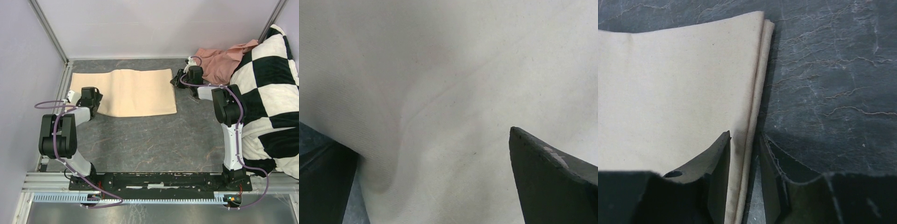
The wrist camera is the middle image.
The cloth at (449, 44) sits 0.06 m from the gripper's fingertips.
